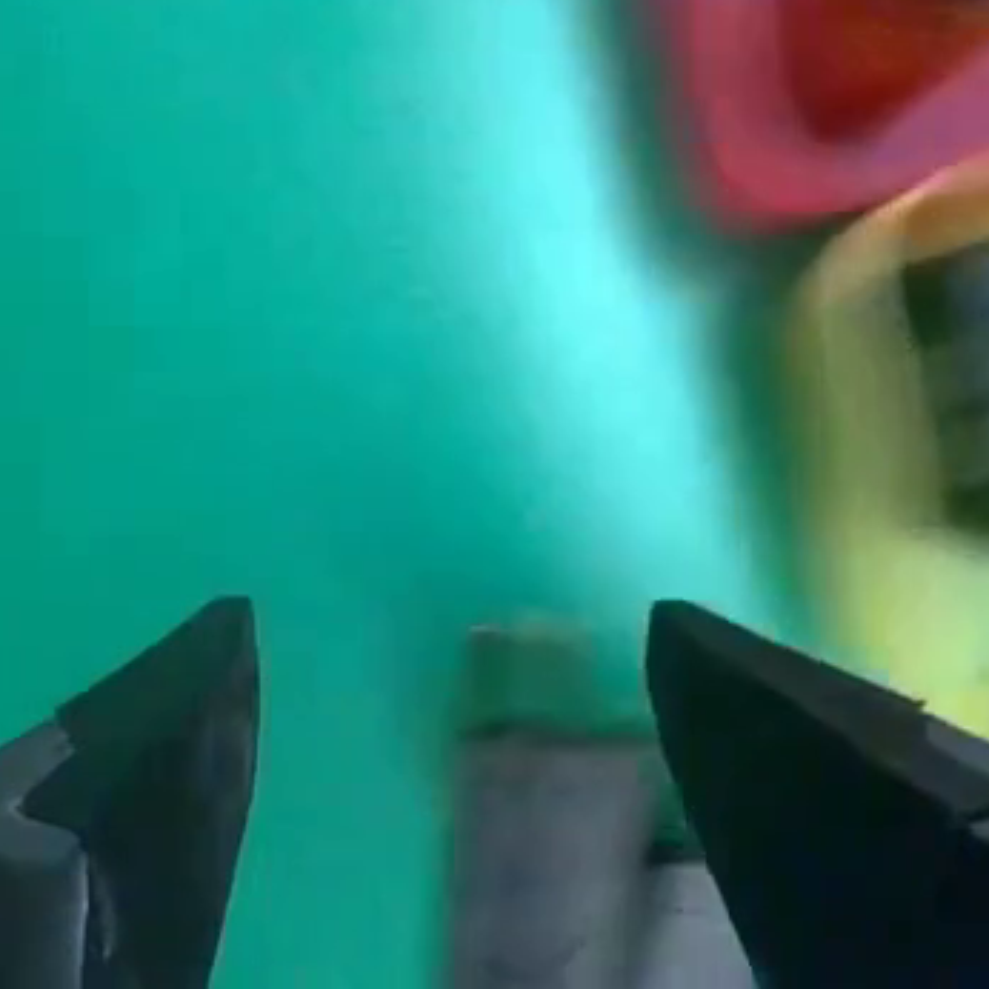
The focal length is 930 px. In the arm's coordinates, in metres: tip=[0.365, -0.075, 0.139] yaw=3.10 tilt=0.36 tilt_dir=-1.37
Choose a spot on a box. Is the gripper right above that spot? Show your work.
Box: pixel (550, 790)
Going straight down, the gripper lands at: (462, 544)
Gap right in the image: about 0.016 m
Gap up in the image: about -0.037 m
Image right, in the arm's axes = (cos(yaw), sin(yaw)) = (cos(3.10), sin(3.10)) = (-0.999, 0.042)
Image up, in the arm's axes = (-sin(yaw), cos(yaw)) = (-0.042, -0.999)
Move = gap right * image right + gap up * image up = 0.016 * (-0.999, 0.042) + (-0.037) * (-0.042, -0.999) = (-0.014, 0.038) m
Target = tip + move = (0.365, -0.075) + (-0.014, 0.038) = (0.351, -0.037) m
Distance to move = sqrt((-0.014)^2 + 0.038^2) = 0.040 m
Lined up (within 0.02 m)? 0.040 >= 0.02, so no
